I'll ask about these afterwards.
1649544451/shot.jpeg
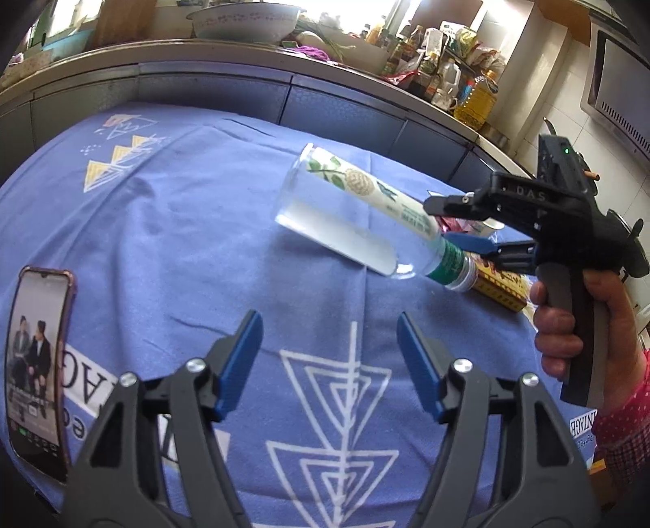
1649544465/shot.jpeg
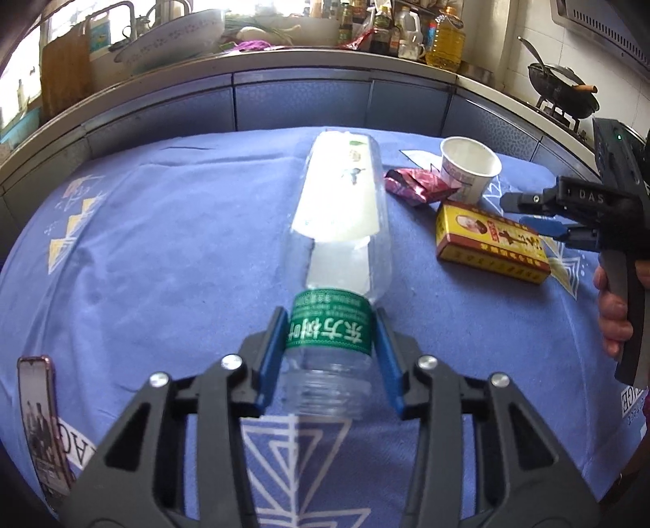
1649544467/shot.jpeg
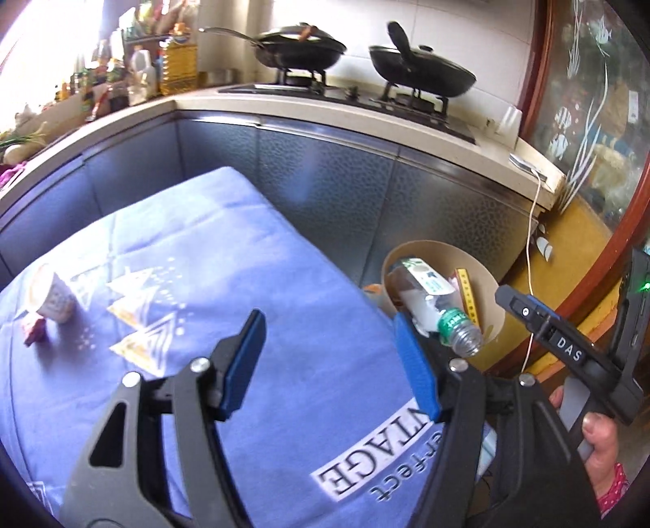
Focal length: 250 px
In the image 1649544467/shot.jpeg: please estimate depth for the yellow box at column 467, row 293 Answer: 36.8 cm.
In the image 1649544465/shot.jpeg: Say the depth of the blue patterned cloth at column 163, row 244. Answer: 18.6 cm.
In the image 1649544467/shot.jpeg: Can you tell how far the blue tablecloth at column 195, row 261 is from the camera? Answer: 26.5 cm.
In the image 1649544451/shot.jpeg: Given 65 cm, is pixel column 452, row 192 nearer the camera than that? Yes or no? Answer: Yes.
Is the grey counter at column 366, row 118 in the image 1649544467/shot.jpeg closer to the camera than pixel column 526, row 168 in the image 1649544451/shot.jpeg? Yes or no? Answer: Yes.
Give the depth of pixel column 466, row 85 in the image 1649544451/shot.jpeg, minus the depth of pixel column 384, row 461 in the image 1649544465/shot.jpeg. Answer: 75.0 cm.
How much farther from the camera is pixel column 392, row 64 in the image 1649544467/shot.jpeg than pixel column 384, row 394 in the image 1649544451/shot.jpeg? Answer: 32.4 cm.
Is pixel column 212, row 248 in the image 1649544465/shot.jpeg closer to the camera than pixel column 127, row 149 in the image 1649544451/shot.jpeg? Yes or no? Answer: Yes.
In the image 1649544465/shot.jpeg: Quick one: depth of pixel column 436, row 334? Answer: 15.3 cm.
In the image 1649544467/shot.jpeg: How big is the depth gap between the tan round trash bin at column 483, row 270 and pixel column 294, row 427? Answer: 21.2 cm.
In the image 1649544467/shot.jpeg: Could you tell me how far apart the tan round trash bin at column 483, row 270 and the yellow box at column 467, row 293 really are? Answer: 6.2 cm.
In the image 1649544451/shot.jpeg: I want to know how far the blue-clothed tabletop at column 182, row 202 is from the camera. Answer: 20.0 cm.
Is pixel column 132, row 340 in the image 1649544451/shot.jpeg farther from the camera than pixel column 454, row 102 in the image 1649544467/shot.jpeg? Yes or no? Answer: No.
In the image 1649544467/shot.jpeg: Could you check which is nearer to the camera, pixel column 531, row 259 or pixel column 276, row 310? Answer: Pixel column 276, row 310.
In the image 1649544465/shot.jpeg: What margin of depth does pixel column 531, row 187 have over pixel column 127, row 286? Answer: 14.2 cm.
